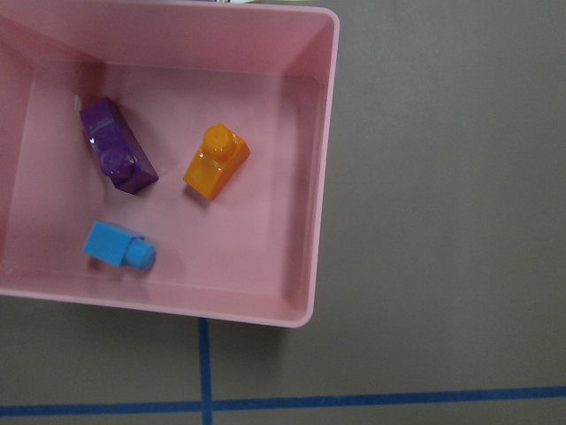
Query: What's the range from the camera to the point at (63, 137)? Give it in centimetres. Just the number.
Result: 42.0
Query: So how far away from us is the point at (418, 273) in this picture? Give it in centimetres. Just the number.
Result: 38.8
Query: Let me know the depth of the point at (22, 188). Give it in centimetres. Just the number.
Result: 41.6
Query: Please estimate how far the point at (520, 97) lies from the point at (418, 273). Give it in centimetres. Just the number.
Result: 20.0
Query: Report the point-to-point distance between the point at (171, 165) and the point at (355, 130). Give it in centimetres. Just the number.
Result: 18.7
